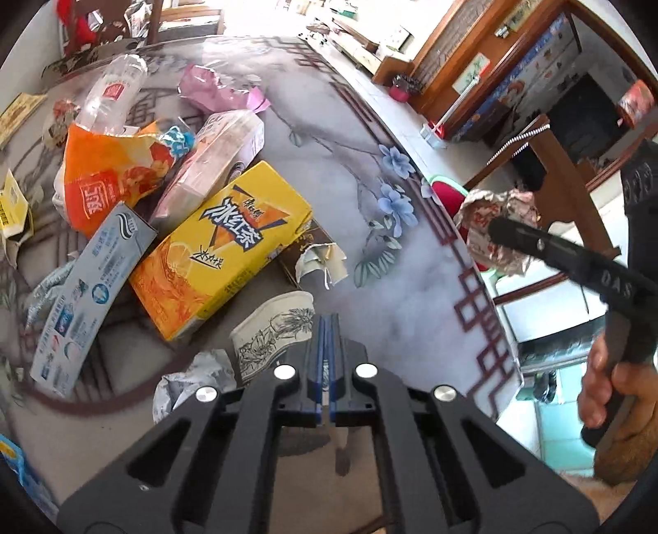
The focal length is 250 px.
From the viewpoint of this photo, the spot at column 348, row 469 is 16.2 centimetres away.
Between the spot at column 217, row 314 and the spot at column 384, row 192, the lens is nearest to the spot at column 217, row 314.
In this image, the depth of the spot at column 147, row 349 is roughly 15.2 centimetres.
